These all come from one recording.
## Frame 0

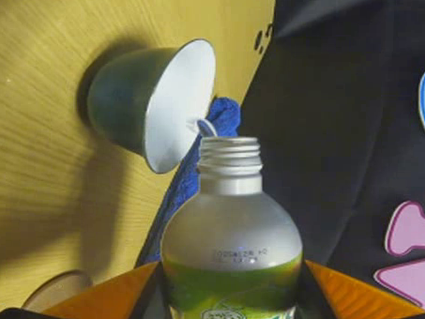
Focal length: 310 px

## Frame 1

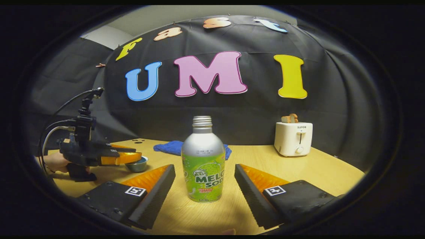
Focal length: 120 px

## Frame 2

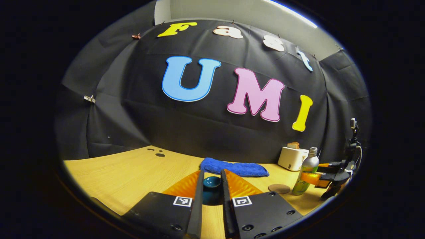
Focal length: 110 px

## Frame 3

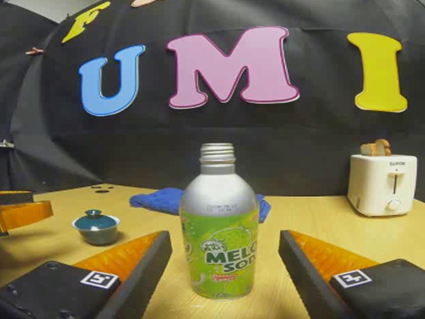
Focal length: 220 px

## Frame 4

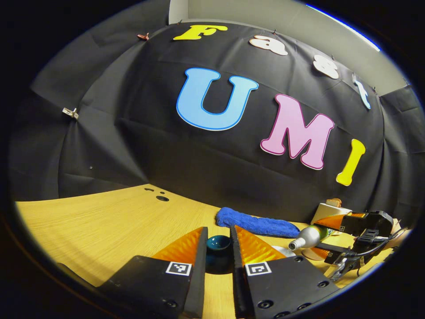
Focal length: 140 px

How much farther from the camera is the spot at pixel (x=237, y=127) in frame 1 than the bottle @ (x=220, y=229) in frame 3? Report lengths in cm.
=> 44.0 cm.
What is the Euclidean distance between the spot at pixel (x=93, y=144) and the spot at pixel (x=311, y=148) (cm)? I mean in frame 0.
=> 42.2 cm.
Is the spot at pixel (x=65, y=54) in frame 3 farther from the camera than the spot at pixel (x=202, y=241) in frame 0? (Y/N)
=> Y.
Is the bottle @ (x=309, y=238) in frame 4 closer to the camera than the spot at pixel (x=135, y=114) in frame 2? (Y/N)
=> Y.
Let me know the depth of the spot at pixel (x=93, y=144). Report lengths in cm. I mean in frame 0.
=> 19.4 cm.
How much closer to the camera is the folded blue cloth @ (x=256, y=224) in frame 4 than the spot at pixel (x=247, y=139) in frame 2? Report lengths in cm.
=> 15.5 cm.
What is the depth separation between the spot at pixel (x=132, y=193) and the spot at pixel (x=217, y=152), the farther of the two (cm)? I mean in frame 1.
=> 10.9 cm.
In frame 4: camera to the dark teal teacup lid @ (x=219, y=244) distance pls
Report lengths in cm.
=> 10.8 cm.
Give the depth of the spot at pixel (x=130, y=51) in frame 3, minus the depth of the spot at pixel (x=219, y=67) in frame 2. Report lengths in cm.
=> 10.2 cm.
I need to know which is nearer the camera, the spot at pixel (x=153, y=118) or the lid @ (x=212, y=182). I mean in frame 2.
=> The lid @ (x=212, y=182).
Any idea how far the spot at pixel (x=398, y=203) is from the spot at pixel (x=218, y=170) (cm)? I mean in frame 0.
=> 49.2 cm.
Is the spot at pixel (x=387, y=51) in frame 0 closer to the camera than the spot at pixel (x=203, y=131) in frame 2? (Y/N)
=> Y.
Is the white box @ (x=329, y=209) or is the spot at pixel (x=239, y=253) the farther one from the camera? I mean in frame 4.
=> The white box @ (x=329, y=209).
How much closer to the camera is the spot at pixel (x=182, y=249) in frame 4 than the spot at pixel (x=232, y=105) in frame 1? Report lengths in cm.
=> 50.7 cm.
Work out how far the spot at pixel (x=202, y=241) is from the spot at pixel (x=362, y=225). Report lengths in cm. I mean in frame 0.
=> 47.1 cm.
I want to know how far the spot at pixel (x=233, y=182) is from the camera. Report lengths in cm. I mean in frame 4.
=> 56.8 cm.
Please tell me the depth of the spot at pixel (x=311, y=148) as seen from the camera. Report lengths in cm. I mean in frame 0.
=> 52.4 cm.
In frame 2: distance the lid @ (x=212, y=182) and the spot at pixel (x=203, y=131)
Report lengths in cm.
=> 45.9 cm.
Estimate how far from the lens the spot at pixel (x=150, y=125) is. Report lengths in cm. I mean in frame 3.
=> 69.9 cm.
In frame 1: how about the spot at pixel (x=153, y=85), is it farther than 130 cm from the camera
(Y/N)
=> N.
